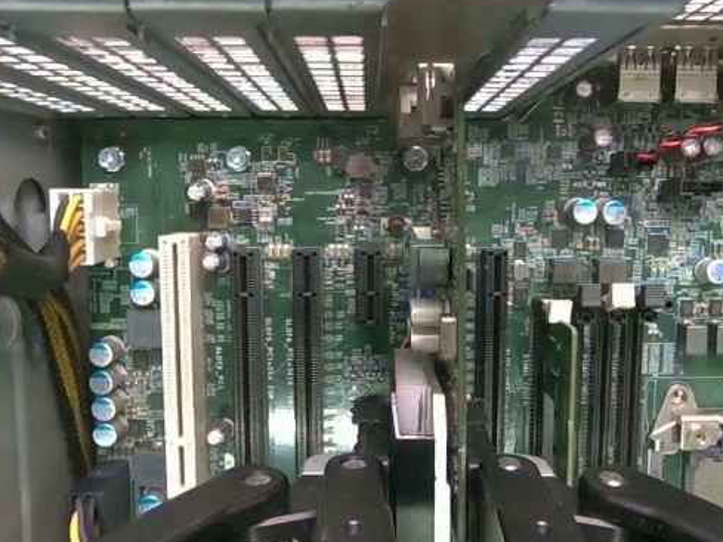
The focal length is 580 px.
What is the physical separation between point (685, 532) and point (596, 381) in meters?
0.114

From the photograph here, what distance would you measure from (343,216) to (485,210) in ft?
0.156

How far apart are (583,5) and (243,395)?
0.521ft

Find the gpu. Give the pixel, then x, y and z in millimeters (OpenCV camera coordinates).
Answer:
(417, 442), at (11, 35, 118)

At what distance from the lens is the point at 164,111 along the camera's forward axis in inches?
7.04

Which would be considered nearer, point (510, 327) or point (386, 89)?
point (386, 89)

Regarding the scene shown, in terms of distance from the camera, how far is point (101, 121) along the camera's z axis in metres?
0.193

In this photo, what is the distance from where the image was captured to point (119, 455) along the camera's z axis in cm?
20.3

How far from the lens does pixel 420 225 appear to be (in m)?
0.194

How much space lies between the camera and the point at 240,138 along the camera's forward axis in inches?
7.57

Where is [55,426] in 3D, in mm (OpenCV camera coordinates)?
(-99, 50, 193)

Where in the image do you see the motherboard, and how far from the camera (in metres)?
[315,204], 0.194 metres

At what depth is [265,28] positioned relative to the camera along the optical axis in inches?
3.71

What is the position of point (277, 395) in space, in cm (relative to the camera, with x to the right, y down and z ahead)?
(-2.8, 4.2, 20.1)

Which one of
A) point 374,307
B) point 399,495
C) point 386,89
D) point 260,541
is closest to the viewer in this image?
point 260,541

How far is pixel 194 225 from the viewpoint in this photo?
0.641 ft

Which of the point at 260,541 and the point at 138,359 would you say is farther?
the point at 138,359

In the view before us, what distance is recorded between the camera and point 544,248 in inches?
7.65

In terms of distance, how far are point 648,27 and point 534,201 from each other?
104mm
